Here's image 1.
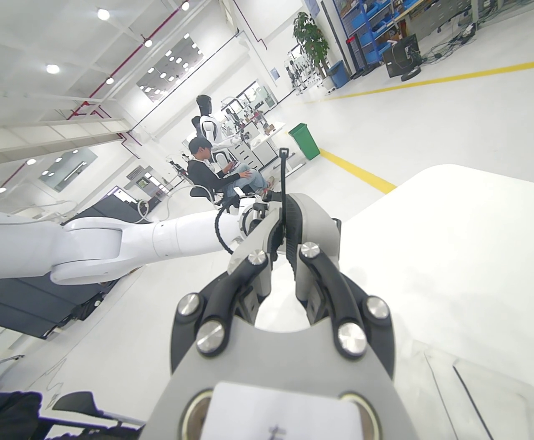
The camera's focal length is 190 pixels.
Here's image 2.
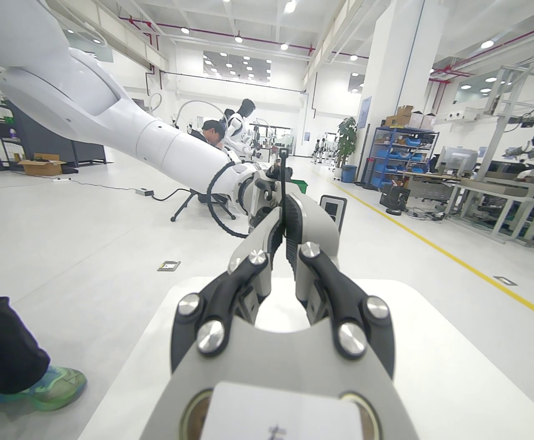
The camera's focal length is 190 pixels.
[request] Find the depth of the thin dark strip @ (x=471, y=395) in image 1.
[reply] The depth is 0.20 m.
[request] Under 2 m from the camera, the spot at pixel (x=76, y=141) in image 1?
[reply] No
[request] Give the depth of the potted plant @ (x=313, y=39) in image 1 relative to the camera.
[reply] Roughly 4.13 m from the viewpoint.
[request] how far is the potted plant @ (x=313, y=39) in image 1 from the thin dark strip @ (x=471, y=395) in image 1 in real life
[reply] approx 5.57 m
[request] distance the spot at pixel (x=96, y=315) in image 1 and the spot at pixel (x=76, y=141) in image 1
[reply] Around 4.26 m, point to point.
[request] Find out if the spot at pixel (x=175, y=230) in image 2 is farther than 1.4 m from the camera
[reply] Yes
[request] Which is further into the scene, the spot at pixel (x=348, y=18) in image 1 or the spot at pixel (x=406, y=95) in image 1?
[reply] The spot at pixel (x=348, y=18) in image 1.
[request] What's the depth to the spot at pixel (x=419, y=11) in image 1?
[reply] Roughly 2.86 m.
